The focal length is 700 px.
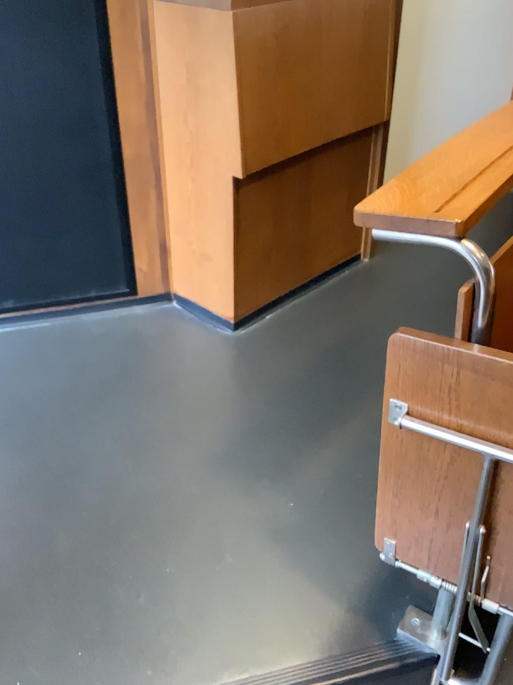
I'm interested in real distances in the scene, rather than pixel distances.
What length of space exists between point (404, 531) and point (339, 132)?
130 centimetres

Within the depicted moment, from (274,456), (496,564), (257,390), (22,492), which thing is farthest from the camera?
(257,390)

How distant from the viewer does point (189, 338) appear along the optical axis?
6.66 ft

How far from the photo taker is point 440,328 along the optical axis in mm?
2061

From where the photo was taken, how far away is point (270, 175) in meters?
1.93

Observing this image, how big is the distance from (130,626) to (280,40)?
1375 mm

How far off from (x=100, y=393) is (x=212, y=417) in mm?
307

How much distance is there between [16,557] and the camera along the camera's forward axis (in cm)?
136

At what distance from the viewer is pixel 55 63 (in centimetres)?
173

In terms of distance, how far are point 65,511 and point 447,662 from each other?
82cm

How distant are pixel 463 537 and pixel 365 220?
18.5 inches

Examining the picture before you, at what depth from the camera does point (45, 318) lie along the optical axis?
2086 mm

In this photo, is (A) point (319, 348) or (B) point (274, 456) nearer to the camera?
(B) point (274, 456)

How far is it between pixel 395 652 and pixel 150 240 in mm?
1321

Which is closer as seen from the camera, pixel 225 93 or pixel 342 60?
pixel 225 93

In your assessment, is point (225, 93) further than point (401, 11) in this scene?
No

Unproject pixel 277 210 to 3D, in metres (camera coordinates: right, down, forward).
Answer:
(0.06, -0.38, 2.01)

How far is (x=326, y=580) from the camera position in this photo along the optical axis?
1.33 metres

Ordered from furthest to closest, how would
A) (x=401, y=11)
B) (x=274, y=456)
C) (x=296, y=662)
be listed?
(x=401, y=11)
(x=274, y=456)
(x=296, y=662)

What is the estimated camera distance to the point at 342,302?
2216 millimetres

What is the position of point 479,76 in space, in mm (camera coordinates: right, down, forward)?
(837, -995, 2625)

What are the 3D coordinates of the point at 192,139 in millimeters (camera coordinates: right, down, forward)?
(-169, -536, 1828)

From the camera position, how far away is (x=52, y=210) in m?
1.93
